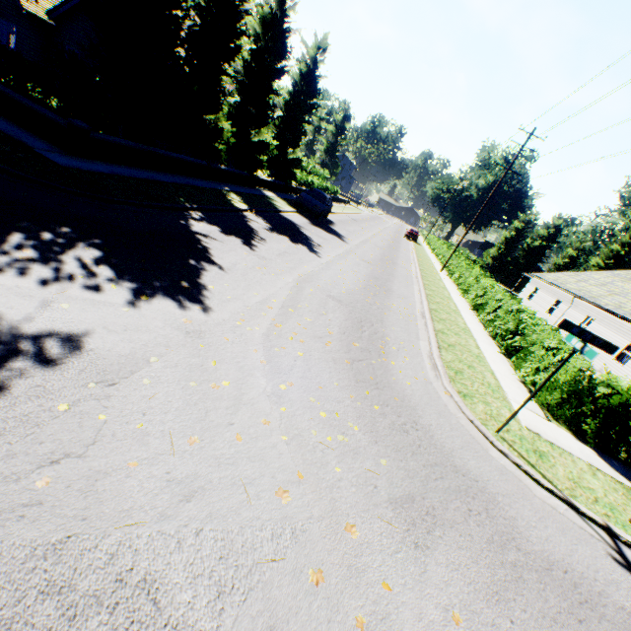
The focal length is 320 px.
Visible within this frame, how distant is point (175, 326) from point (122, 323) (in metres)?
0.68

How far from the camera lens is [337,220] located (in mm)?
27266

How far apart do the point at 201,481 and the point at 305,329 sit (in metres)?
3.93

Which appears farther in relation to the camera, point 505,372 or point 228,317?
point 505,372

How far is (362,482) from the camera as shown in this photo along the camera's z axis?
12.4ft

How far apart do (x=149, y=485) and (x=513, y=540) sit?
4.45 metres

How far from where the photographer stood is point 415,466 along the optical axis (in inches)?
175

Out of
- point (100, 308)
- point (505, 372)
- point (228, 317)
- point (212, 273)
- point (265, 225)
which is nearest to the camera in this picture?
point (100, 308)

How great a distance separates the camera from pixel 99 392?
129 inches

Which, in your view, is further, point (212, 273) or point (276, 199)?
point (276, 199)

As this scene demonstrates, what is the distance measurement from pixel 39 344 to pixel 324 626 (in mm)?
3858

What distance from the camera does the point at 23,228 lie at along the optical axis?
17.0 feet

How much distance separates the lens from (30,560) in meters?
2.04

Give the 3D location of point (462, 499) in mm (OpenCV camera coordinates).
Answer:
(2017, 2516, 4316)

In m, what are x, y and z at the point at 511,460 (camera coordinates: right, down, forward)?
(3.54, 2.63, 5.71)

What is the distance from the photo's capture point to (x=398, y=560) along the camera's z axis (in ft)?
10.3

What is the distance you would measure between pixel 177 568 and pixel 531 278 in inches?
1588

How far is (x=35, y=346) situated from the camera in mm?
3404

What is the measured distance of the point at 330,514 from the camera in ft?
10.7

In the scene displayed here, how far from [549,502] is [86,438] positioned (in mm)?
6641

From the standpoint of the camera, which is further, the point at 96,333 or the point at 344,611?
the point at 96,333

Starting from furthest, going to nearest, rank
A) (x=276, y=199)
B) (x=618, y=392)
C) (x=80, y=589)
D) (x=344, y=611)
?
(x=276, y=199) > (x=618, y=392) > (x=344, y=611) > (x=80, y=589)

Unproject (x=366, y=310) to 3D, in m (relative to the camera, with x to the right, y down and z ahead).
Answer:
(1.54, -0.16, 9.59)
